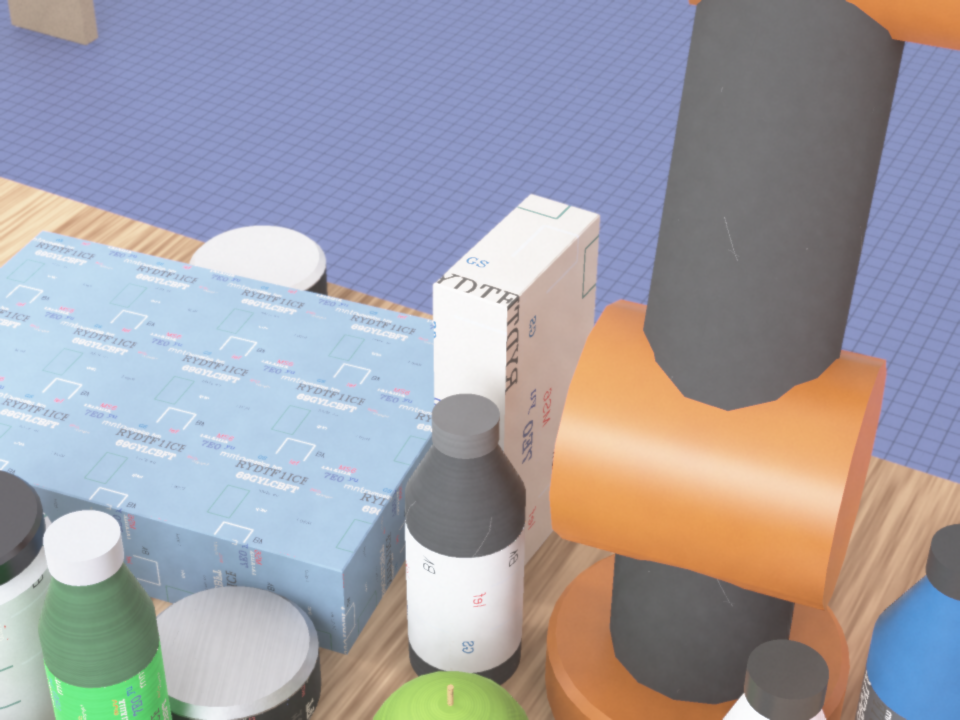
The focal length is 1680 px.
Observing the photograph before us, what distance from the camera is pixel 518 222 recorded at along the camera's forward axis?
80.9 cm

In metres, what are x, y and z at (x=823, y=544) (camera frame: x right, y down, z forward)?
(0.135, 0.072, 0.659)

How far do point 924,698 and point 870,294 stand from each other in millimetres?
2031

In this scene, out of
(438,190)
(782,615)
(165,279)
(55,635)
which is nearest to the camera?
(55,635)

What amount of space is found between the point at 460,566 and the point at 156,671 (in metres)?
0.141

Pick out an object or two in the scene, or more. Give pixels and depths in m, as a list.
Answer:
- bottle (99,626): 0.671 m

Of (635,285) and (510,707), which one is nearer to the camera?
(510,707)

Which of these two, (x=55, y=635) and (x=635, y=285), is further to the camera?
(x=635, y=285)

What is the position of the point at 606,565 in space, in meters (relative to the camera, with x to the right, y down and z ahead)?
(0.062, 0.101, 0.825)

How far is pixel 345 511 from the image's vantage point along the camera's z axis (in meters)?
0.823

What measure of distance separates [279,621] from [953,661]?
314mm

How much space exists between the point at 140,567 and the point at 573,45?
260.2 cm

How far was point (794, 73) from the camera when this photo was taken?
0.625 metres

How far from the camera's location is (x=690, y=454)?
2.199ft

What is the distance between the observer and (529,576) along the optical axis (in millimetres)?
869

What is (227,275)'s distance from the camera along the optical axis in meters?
0.990

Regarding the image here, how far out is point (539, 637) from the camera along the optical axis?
834 mm

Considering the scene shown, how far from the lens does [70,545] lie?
2.168 ft
